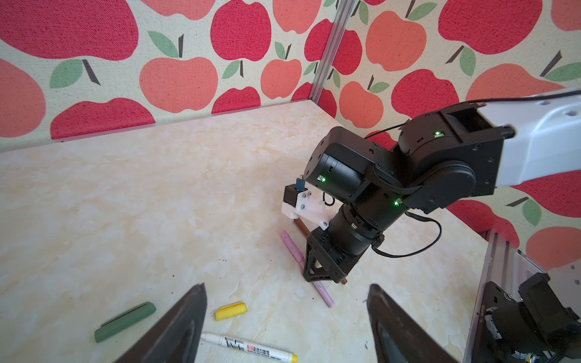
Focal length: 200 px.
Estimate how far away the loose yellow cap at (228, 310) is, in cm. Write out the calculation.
True size: about 4.3 cm
Edges: (214, 315), (246, 306)
Size in pixels = sqrt((246 - 214)^2 + (315 - 306)^2) = 33 px
Distance = focal length * true size / size in pixels = 200 * 4.3 / 33 = 26.1 cm
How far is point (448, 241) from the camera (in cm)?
50.5
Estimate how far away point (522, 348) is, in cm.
33.5
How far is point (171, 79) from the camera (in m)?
0.493
